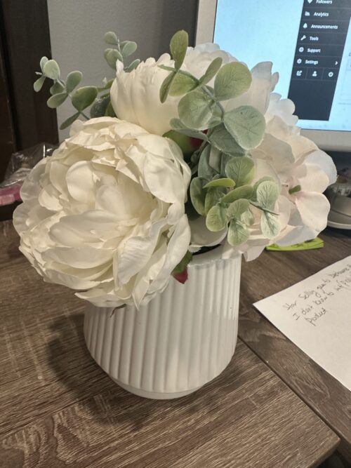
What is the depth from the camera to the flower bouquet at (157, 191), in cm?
27.7
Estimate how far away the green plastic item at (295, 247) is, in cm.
72.9
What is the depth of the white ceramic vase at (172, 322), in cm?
37.7
